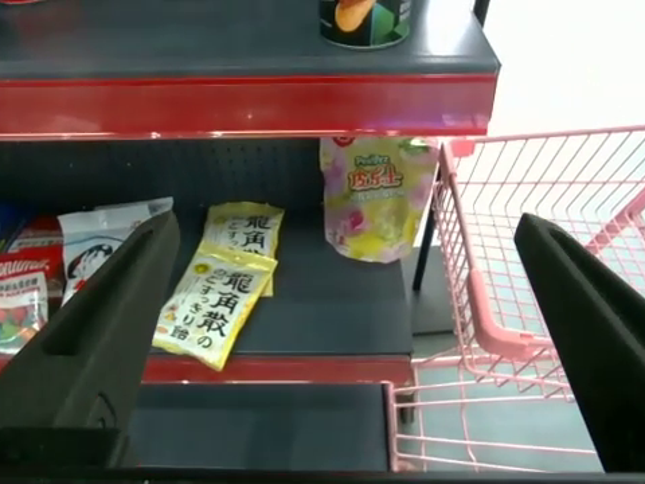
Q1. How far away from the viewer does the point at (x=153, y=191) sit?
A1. 77.3 centimetres

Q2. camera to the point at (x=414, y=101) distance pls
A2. 29.5 centimetres

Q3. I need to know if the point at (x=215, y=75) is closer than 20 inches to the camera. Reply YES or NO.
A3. YES

